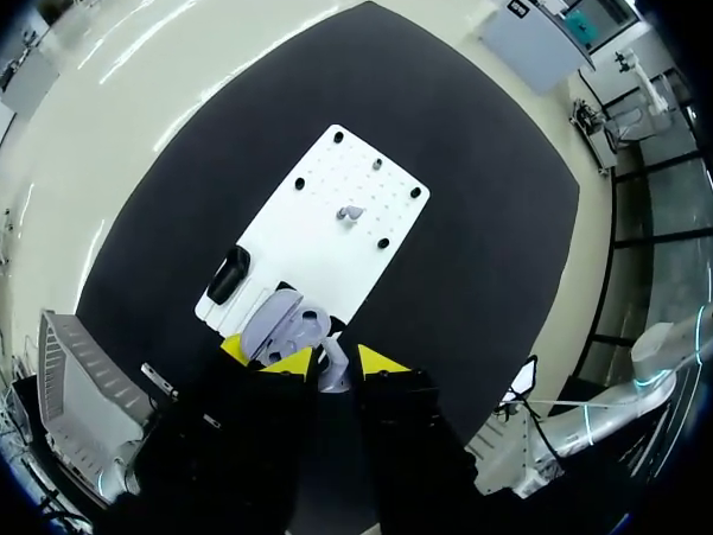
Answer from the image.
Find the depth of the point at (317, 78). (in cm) 29
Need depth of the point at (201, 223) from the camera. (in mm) 258
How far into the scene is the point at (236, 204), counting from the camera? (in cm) 27
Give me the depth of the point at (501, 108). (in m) 0.37
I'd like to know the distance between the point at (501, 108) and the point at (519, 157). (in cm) 11
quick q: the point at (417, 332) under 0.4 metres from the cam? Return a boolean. true
